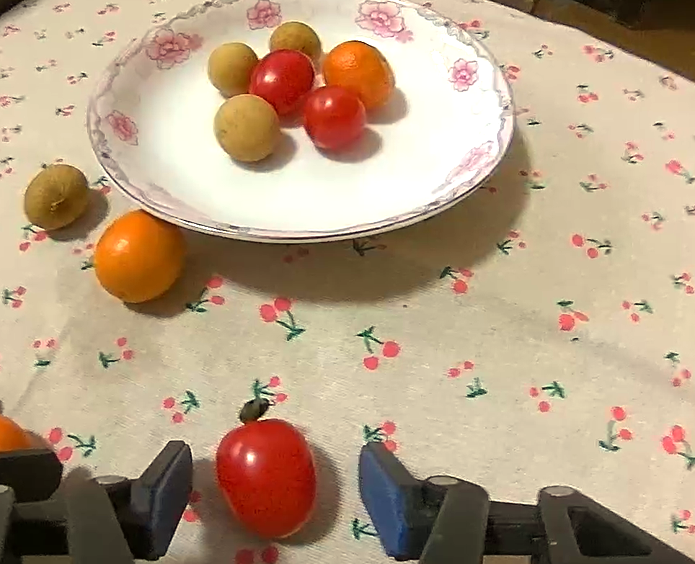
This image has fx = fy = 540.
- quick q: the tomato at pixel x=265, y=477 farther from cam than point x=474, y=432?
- No
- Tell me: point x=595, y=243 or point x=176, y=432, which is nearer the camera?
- Point x=176, y=432
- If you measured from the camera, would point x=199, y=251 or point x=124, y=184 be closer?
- Point x=124, y=184
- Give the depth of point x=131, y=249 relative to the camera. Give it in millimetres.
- About 180 mm
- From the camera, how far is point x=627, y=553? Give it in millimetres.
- About 68 mm
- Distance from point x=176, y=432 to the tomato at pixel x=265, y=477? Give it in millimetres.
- About 61 mm
